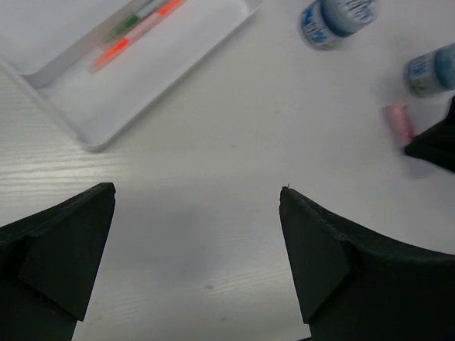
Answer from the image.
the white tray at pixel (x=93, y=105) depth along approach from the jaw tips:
0.152m
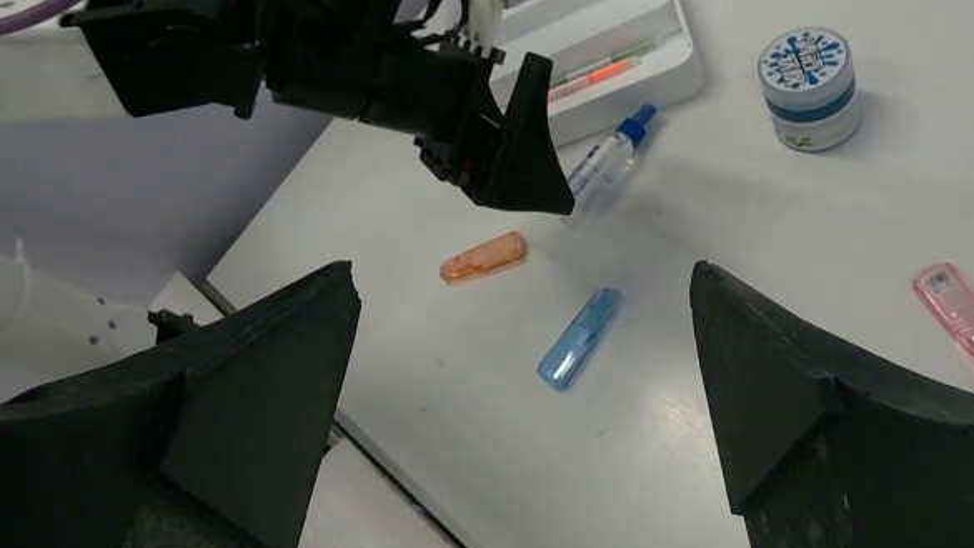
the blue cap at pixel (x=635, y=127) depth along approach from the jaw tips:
0.327m
